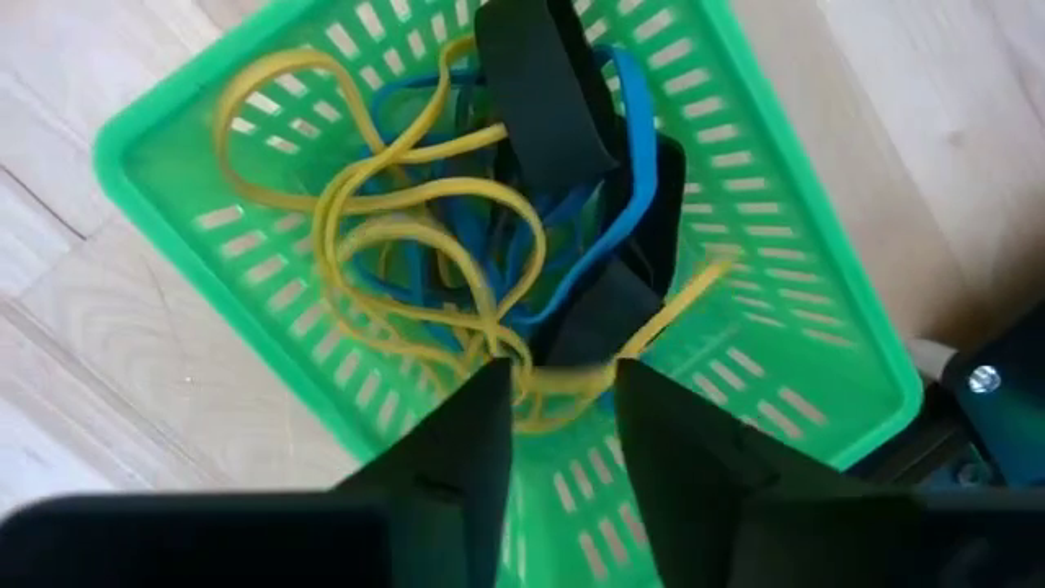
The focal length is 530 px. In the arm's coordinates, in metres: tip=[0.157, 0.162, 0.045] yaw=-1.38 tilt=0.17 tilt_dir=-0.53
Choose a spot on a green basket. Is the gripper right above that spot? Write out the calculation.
Green basket: at (781, 345)
Where the gripper would land: (545, 331)
Error right in the picture: about 0.072 m
Error up in the picture: about -0.008 m
Picture right, in the arm's axes = (cos(yaw), sin(yaw)) = (cos(-1.38), sin(-1.38)) = (0.190, -0.982)
Picture up, in the arm's axes = (-sin(yaw), cos(yaw)) = (0.982, 0.190)
Move = error right * picture right + error up * picture up = 0.072 * (0.190, -0.982) + (-0.008) * (0.982, 0.190) = (0.006, -0.072) m
New position = tip + move = (0.157, 0.162) + (0.006, -0.072) = (0.163, 0.090) m
Distance to move = sqrt(0.006^2 + (-0.072)^2) = 0.072 m
Lined up (within 0.02 m)? 0.072 >= 0.02, so no
